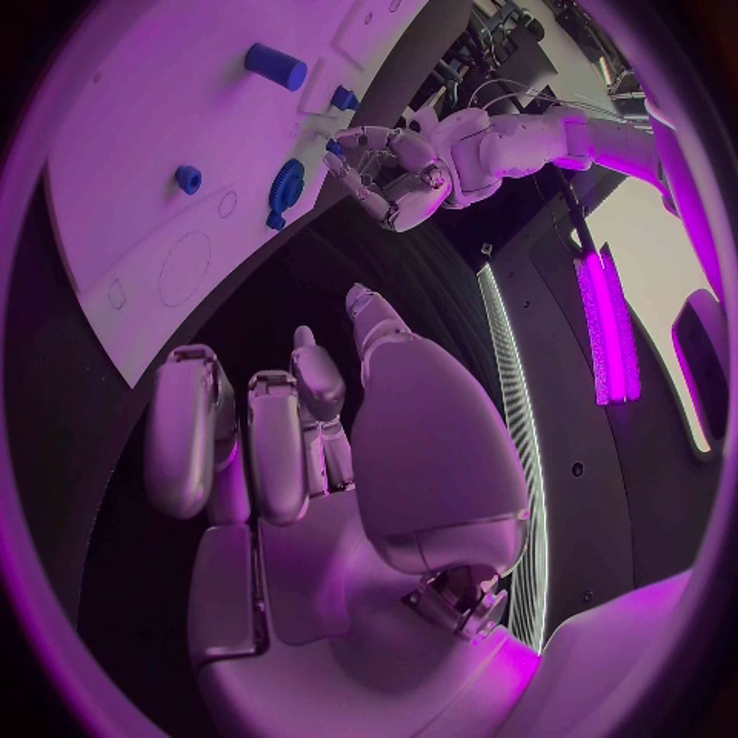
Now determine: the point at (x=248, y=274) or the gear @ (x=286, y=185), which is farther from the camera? The point at (x=248, y=274) is the farther one.
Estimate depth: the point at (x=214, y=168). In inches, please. 4.2 inches from the camera.
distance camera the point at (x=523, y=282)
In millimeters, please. The depth is 2011 millimeters.
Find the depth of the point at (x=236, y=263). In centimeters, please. It's roughly 22.6 centimeters from the lens.
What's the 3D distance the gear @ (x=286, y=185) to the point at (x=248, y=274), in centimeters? Around 16.1 centimeters.
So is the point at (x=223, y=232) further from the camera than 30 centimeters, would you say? No
